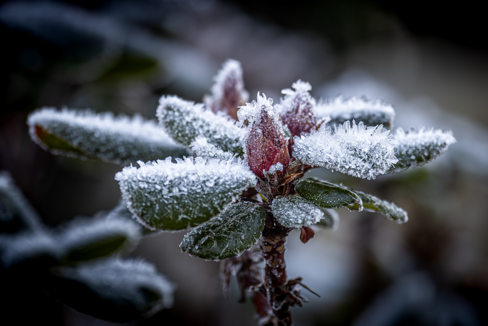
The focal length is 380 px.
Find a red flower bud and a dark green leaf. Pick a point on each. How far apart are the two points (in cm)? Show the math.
Red flower bud: at (264, 138), depth ≈ 7.7 cm
Dark green leaf: at (226, 233), depth ≈ 7.4 cm
Difference across the image ≈ 2.0 cm
Depth difference = 7.7 - 7.4 = 0.3 cm
Total distance = sqrt(difference across the image^2 + depth difference^2) = sqrt(2.0^2 + 0.3^2) = 2.0 cm
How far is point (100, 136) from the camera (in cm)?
9.8
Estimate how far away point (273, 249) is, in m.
0.08
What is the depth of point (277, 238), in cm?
8.3
